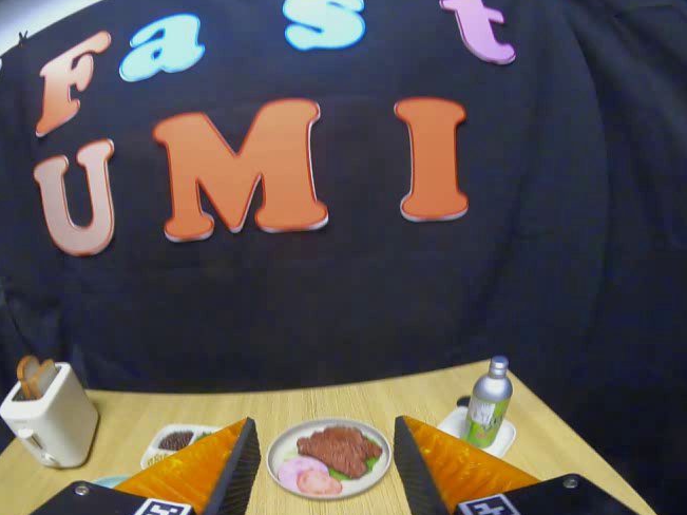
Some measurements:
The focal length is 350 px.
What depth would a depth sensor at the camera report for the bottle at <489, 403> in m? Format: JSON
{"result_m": 0.421}
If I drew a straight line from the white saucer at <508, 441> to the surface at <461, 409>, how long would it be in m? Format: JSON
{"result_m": 0.124}
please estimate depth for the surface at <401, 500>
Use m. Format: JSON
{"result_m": 0.367}
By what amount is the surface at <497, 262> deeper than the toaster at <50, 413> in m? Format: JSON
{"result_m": 0.387}
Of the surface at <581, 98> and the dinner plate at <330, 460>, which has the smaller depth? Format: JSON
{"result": "dinner plate at <330, 460>"}
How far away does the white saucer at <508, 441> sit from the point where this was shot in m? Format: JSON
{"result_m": 0.449}
